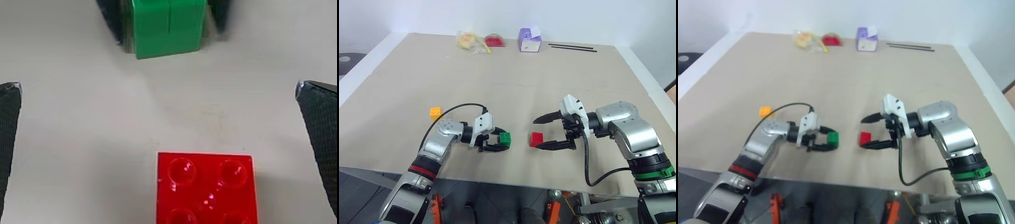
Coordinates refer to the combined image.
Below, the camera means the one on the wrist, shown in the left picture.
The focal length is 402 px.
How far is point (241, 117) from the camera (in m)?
0.171
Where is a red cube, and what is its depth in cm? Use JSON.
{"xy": [207, 205], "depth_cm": 11.9}
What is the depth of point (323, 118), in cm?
8.9
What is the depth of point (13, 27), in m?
0.202
